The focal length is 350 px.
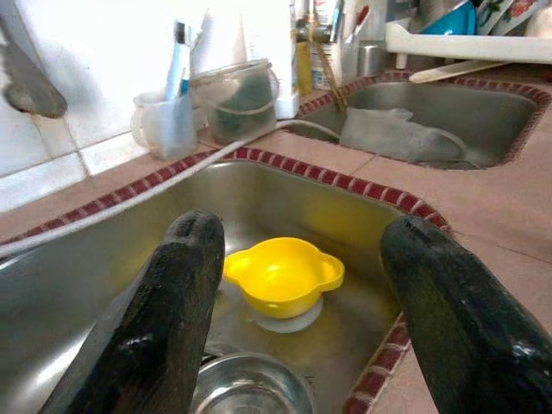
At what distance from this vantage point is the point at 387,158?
1.371 feet

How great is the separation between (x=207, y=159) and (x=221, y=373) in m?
0.25

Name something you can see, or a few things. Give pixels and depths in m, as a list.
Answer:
- yellow bowl (283, 273): 0.425 m

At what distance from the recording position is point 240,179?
1.542 feet

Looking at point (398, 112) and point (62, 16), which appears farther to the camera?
point (398, 112)

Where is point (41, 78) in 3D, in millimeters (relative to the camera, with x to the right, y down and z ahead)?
(-212, -113, 305)

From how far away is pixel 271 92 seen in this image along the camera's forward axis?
468mm

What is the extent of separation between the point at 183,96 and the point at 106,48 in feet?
0.33

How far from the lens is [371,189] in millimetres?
366

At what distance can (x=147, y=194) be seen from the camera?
0.39 m

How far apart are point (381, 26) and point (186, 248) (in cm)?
80.7

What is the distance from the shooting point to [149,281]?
0.217 ft

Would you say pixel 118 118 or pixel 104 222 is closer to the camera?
pixel 104 222

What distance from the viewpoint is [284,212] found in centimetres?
45.9

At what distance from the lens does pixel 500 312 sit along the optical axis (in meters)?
0.06

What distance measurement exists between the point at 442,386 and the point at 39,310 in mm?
393

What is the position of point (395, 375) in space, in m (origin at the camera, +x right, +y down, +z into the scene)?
(0.064, 0.095, 0.193)

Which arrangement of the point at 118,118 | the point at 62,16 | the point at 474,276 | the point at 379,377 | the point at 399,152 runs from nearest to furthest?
the point at 474,276 < the point at 379,377 < the point at 62,16 < the point at 118,118 < the point at 399,152
